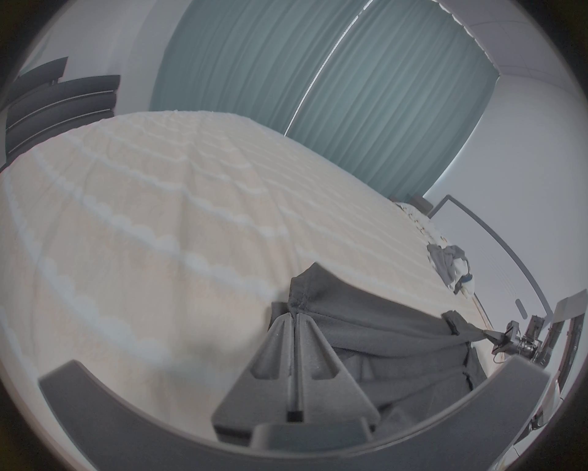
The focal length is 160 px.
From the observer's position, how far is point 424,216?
1205mm

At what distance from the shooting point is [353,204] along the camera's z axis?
1.589ft

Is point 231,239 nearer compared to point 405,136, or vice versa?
point 231,239

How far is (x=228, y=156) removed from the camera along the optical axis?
11.86 inches

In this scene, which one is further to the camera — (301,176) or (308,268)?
(301,176)

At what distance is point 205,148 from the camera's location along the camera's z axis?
282 millimetres

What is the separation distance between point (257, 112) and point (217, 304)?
163.5cm

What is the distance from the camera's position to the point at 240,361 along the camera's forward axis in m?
0.087

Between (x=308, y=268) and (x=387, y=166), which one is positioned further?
(x=387, y=166)

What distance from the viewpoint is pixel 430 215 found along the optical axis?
52.04 inches

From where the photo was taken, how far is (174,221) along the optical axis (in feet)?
0.426

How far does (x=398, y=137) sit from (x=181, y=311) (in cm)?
183.0

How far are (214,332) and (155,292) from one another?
5.0 centimetres

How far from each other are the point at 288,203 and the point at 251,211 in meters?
0.085

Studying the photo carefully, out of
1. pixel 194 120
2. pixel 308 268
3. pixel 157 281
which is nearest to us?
pixel 157 281

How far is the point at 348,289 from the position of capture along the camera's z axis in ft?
0.589

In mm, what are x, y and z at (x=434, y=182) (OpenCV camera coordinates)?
(1640, -623, 1405)

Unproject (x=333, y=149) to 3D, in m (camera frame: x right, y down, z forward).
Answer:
(0.377, -0.812, 1.361)

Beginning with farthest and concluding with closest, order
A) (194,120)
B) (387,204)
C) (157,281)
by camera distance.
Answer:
1. (387,204)
2. (194,120)
3. (157,281)

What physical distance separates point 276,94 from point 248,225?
152.9 cm

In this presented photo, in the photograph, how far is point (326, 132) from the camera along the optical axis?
1272 mm

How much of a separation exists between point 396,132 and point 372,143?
0.261 metres

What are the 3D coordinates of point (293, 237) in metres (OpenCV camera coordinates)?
(0.000, 0.001, 0.212)
